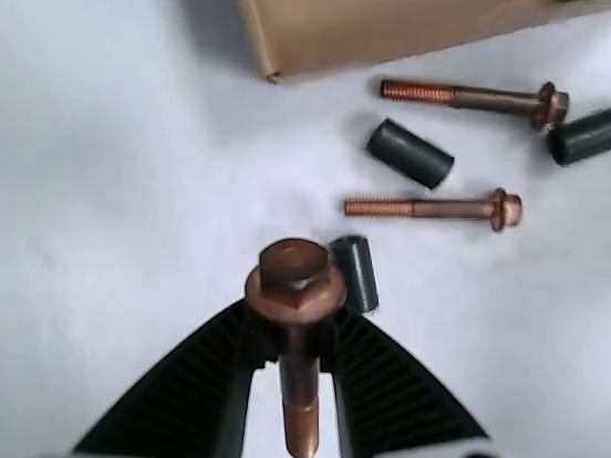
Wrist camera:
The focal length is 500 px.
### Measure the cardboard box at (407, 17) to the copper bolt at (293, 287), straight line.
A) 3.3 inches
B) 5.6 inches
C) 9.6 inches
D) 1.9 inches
B

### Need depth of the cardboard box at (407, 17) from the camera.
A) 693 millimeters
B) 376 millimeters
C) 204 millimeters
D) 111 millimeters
C

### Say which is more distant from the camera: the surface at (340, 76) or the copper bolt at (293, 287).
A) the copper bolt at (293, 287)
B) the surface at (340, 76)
B

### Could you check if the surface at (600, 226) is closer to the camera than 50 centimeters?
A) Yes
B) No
A

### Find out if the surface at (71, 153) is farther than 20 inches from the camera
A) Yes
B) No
B

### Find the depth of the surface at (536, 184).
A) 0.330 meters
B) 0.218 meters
B

